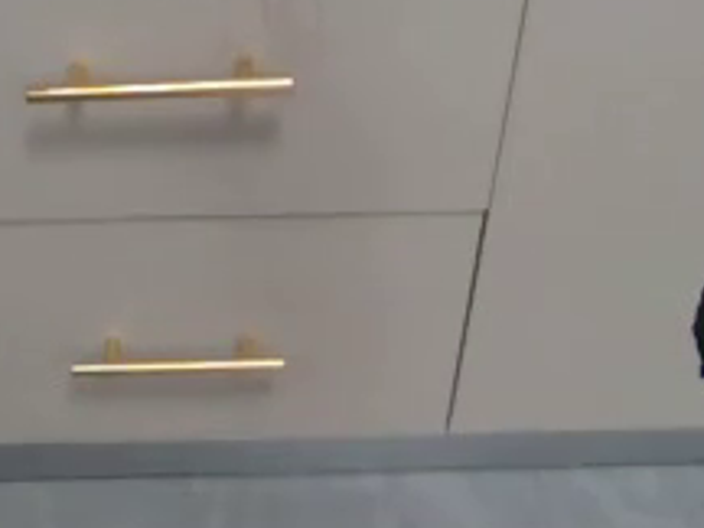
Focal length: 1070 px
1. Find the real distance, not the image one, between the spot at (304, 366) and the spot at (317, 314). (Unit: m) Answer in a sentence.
The distance from the spot at (304, 366) to the spot at (317, 314) is 0.059 metres.
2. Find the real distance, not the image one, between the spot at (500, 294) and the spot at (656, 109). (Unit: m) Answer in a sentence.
The distance from the spot at (500, 294) to the spot at (656, 109) is 0.177 metres.
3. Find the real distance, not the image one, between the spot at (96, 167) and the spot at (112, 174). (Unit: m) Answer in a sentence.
The distance from the spot at (96, 167) to the spot at (112, 174) is 0.012 metres.
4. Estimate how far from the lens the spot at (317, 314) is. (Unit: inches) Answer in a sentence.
The spot at (317, 314) has a depth from the camera of 31.2 inches.
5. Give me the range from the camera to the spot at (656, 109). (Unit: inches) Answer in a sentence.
The range from the camera to the spot at (656, 109) is 27.7 inches.
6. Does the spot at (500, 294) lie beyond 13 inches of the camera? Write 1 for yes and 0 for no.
1
